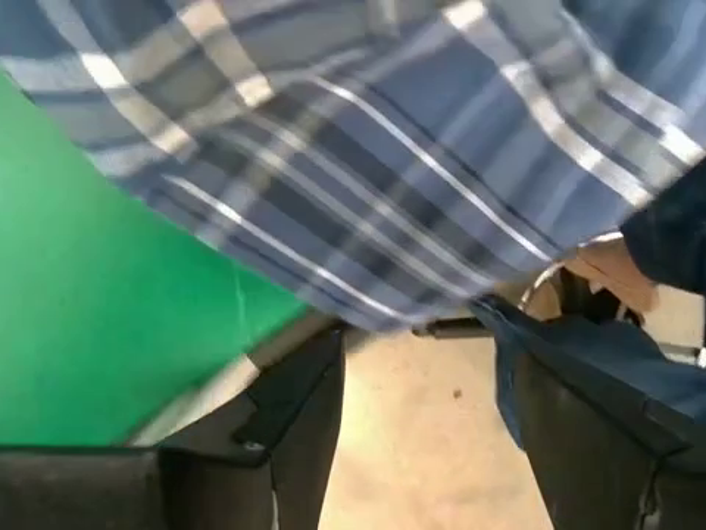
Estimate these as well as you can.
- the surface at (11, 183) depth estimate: 0.12 meters
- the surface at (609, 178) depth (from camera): 0.13 meters
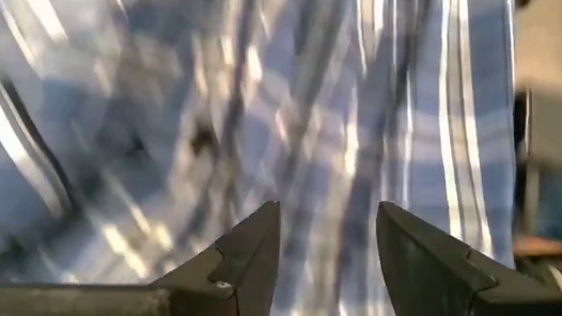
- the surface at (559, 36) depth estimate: 1.25 meters
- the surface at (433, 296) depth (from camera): 0.07 meters
